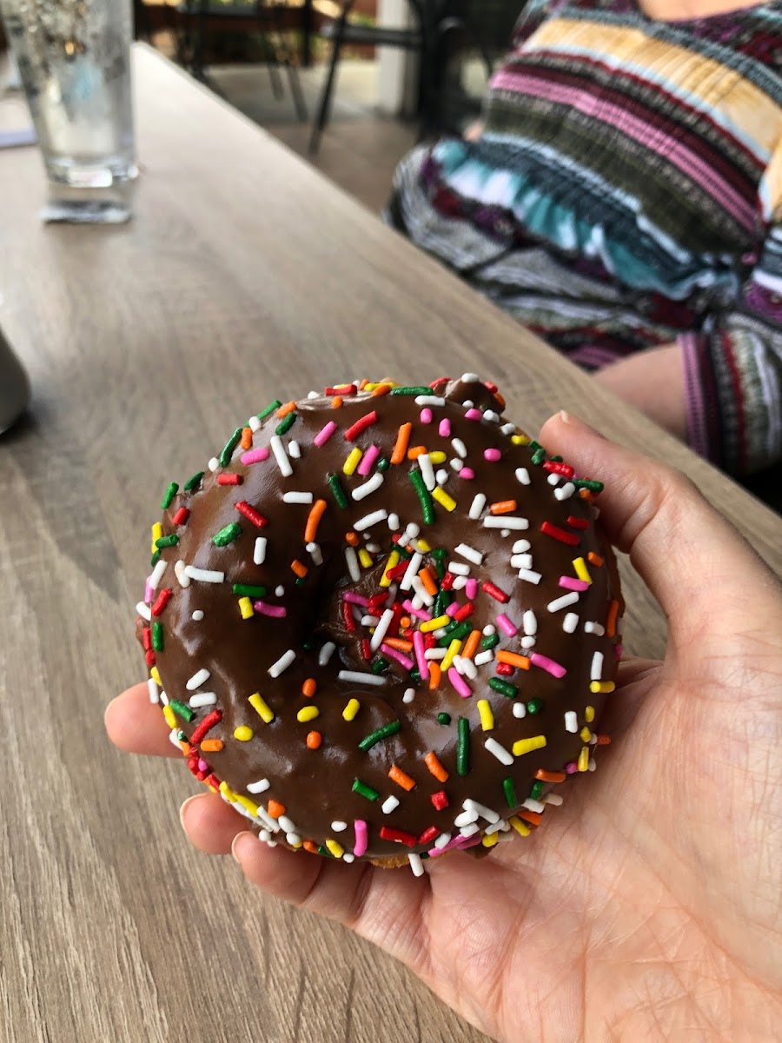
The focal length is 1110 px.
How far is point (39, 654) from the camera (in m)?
0.246
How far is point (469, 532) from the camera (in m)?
0.205
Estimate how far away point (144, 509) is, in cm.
28.1
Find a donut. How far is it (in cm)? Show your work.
Pixel: (382, 624)
Edge pixels: (312, 395), (453, 849)
Size in pixels = sqrt((453 - 312)^2 + (849 - 395)^2) = 475 px
True size ≈ 8.8 cm
Depth = focal length * true size / size in pixels = 1110 * 8.8 / 475 = 20.6 cm
